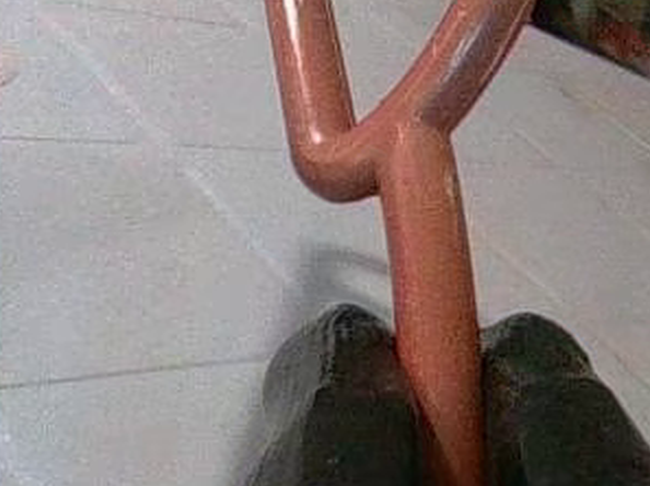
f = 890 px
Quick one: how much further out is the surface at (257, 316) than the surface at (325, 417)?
Approx. 21.1 cm.
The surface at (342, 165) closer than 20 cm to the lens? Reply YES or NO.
YES.
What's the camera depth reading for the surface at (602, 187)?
Approx. 49.1 cm.
